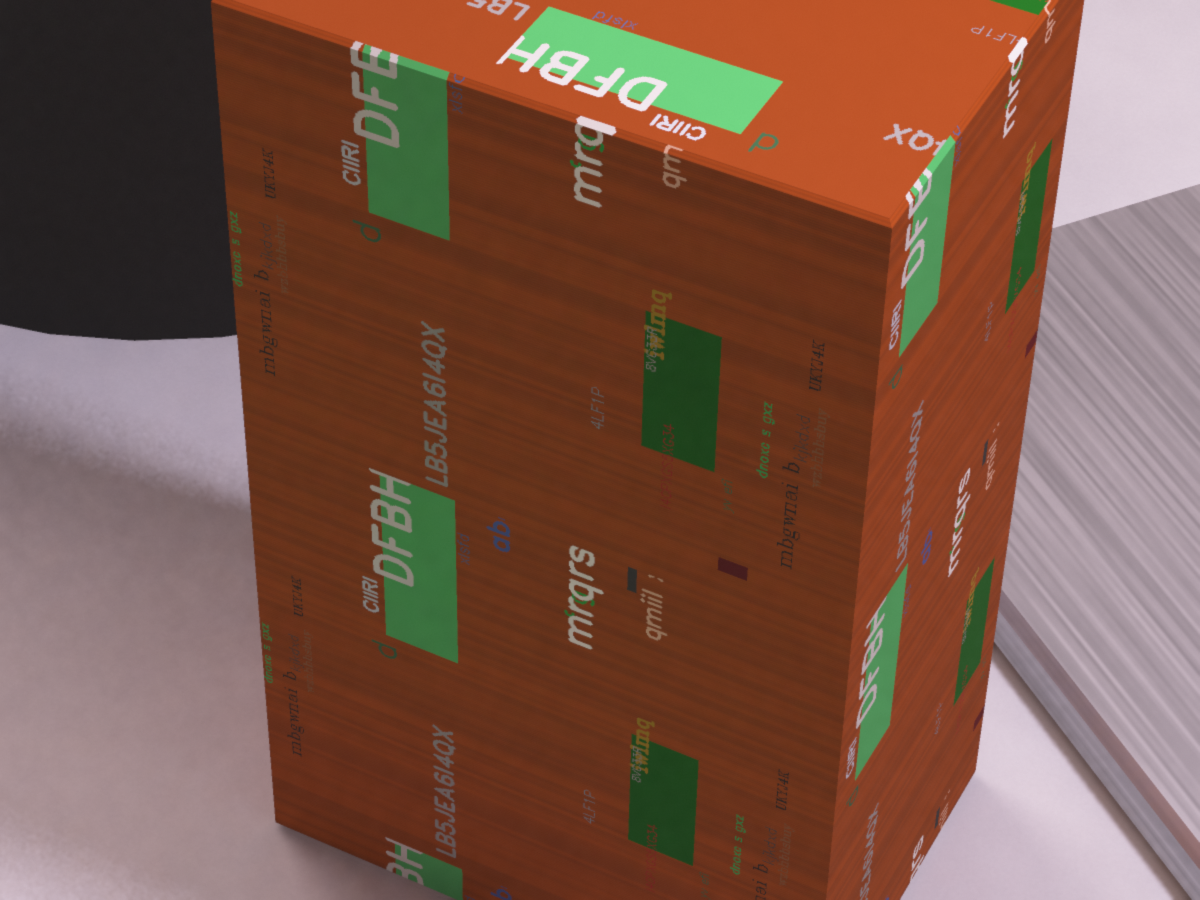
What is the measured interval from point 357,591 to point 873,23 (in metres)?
0.127

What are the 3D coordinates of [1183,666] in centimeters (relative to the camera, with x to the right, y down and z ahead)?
(10.1, 3.7, 56.9)

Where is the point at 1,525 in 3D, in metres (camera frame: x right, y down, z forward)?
(-0.110, 0.014, 0.607)

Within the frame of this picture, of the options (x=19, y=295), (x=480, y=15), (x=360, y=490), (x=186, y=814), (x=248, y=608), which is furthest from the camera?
(x=19, y=295)

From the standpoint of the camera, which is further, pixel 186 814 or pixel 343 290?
pixel 186 814

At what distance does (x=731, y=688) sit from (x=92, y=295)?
0.689 ft

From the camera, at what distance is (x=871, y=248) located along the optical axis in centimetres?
41.1

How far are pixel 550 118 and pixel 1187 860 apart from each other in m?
0.192

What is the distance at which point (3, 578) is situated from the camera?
0.597 metres

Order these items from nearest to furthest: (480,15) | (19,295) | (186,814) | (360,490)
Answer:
(480,15)
(360,490)
(186,814)
(19,295)

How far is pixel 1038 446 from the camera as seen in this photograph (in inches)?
24.00

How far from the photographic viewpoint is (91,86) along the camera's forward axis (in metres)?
0.601

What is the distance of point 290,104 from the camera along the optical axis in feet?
1.460

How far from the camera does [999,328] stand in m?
0.475

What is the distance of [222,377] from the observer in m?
0.638

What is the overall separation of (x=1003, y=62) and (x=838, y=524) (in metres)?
0.066

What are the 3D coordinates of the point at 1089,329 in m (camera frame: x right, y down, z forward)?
(0.094, -0.023, 0.634)

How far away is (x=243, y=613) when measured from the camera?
592 mm

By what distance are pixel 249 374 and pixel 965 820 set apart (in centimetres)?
15.5

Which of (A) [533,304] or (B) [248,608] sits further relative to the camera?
(B) [248,608]

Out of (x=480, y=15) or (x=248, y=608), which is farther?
(x=248, y=608)

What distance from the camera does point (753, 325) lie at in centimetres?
42.9

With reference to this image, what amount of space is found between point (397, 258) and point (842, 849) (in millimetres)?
116
